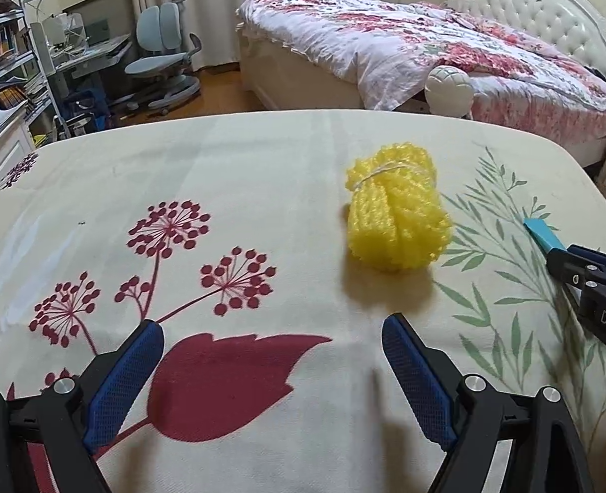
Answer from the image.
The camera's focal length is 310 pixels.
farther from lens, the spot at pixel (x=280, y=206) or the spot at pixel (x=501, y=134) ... The spot at pixel (x=501, y=134)
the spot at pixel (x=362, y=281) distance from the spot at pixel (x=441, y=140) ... 0.186 meters
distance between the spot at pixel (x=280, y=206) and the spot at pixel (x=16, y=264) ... 0.215 meters
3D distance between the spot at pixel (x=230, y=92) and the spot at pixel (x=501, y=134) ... 2.108 meters
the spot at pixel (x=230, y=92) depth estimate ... 1.989 meters
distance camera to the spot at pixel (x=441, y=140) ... 0.260 meters
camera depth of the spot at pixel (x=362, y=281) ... 0.158 meters
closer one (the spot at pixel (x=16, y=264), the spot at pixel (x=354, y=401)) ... The spot at pixel (x=354, y=401)
